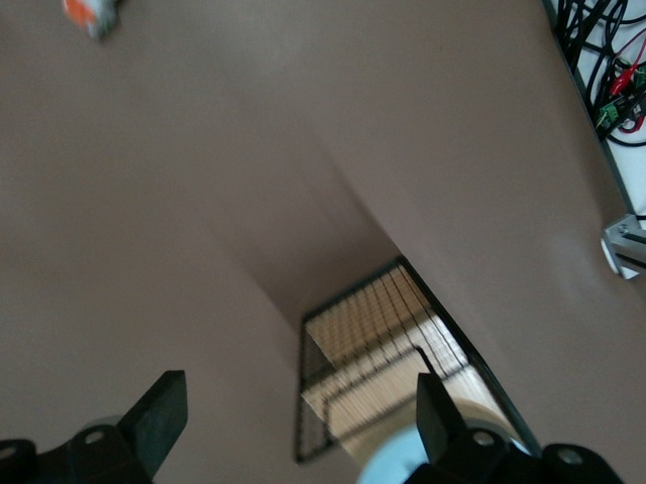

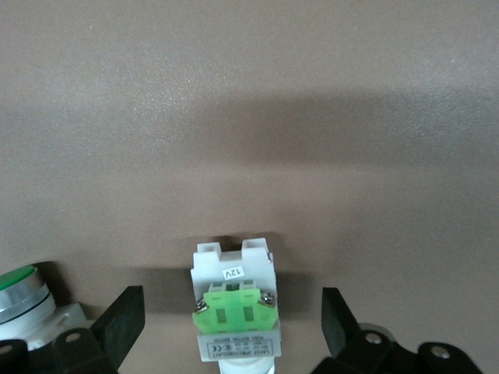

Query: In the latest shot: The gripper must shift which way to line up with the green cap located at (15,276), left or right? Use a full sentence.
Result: To line up with the green cap located at (15,276), the gripper must shift left.
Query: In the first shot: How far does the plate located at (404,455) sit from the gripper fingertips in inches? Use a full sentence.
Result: The gap between the jaw tips and the plate located at (404,455) is about 11.2 in.
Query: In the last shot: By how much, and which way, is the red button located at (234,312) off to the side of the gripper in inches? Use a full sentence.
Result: Centering the tool tip on the red button located at (234,312) calls for a sideways translation of 0.1 in right.
